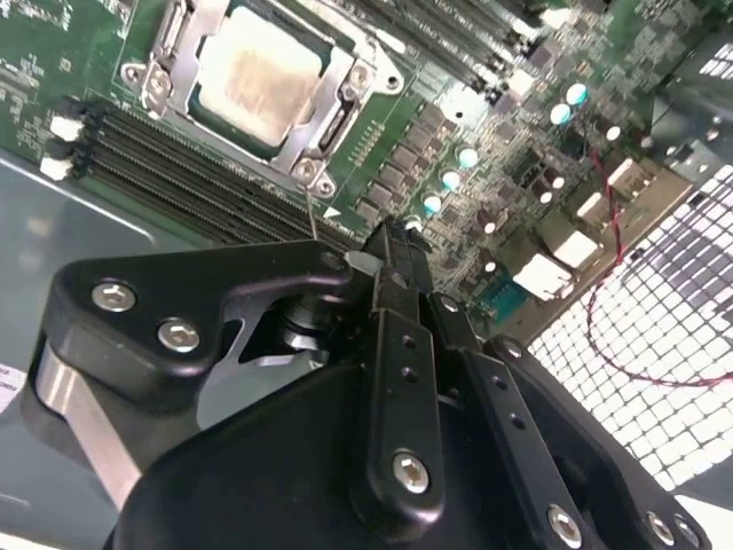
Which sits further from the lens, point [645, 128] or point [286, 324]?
point [645, 128]

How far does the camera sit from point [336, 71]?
approximately 181 mm

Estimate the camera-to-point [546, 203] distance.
approximately 216 mm

